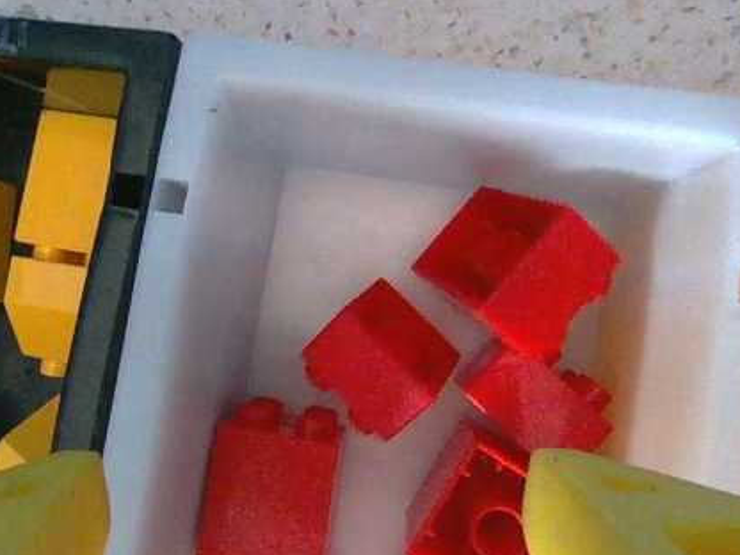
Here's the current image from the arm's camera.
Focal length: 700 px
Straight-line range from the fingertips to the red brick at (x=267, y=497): 8.9 cm.
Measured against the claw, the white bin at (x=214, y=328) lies left.
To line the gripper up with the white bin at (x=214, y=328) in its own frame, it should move 2.3 cm left and 2.3 cm down.
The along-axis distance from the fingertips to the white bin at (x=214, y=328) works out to 7.0 cm.
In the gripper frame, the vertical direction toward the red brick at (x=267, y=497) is down.
